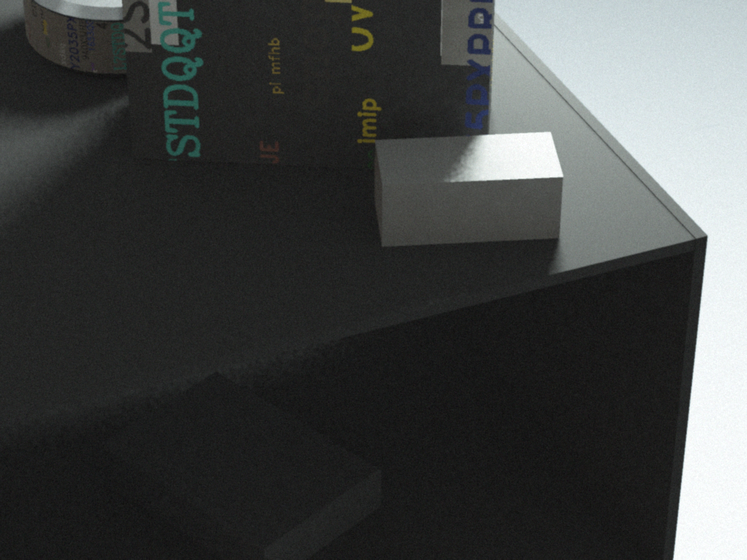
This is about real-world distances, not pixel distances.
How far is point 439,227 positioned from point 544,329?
0.603 ft

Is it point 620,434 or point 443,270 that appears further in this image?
point 620,434

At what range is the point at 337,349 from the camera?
44.43 inches

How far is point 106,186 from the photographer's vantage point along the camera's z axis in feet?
3.017

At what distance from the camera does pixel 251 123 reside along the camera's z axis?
92.1 centimetres

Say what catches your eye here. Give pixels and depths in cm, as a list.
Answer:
- block (467, 189): 87.3 cm

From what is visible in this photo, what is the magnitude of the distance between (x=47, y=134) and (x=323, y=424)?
0.702 ft

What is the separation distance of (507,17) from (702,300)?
47.0 cm

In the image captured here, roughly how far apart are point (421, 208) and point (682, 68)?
1236 mm

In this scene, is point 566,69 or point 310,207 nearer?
point 310,207

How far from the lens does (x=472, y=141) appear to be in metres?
0.895

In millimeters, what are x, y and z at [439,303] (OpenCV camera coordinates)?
(25, 9, 856)

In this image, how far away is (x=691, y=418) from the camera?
1665 millimetres

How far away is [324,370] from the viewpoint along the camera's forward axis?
43.90 inches

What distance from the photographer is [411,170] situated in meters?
0.877

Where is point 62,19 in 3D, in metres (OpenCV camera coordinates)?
(-0.132, -0.111, 0.973)

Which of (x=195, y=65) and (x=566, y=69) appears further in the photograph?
(x=566, y=69)

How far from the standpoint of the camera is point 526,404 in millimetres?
1094
